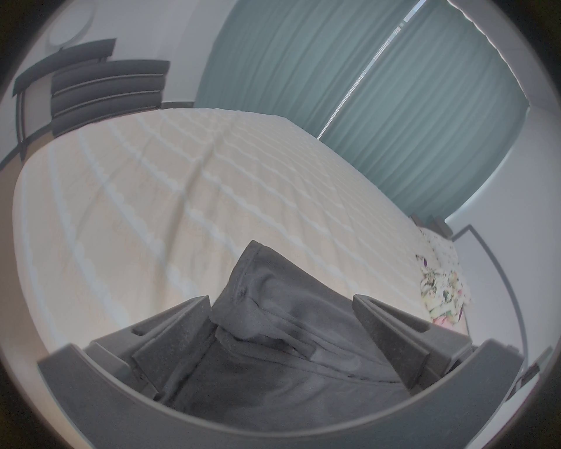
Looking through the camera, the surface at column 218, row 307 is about 12 cm away.
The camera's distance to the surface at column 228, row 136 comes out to 38 cm.
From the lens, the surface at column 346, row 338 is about 16 cm away.
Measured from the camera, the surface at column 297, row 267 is 19 cm away.
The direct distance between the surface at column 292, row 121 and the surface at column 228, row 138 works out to 129 cm.
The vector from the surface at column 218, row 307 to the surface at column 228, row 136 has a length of 43 cm.
